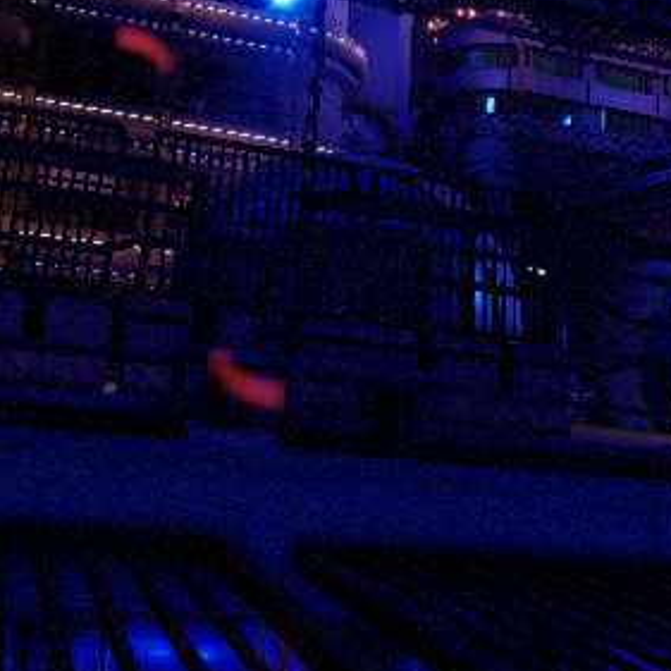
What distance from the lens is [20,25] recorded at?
68.0 ft

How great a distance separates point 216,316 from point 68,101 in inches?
943

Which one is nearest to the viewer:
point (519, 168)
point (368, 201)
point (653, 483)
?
point (368, 201)

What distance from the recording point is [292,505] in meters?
3.58

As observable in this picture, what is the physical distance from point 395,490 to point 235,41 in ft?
87.5

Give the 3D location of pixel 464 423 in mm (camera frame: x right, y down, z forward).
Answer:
(1285, 852, 8967)

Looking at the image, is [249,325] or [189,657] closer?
[189,657]

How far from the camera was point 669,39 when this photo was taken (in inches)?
905

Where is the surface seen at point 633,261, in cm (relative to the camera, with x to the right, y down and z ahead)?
(1378, -398, 3984)

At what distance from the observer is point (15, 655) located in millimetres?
3266

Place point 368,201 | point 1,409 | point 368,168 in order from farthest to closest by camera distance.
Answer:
1. point 368,168
2. point 368,201
3. point 1,409

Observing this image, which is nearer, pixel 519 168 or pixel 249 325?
pixel 249 325

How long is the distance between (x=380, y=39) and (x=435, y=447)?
39354 mm

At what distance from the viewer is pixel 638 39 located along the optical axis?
22.7 metres

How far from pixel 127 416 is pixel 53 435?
38cm

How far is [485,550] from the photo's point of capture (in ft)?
13.0

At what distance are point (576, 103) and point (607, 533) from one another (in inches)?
1911

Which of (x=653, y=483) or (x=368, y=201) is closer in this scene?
(x=368, y=201)

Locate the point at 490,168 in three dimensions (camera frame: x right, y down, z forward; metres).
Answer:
(7.10, -8.16, 37.40)

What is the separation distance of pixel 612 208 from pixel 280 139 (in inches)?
642

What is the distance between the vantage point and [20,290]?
3.27 meters

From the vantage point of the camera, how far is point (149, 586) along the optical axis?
265 cm

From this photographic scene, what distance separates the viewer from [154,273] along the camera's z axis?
25736 millimetres
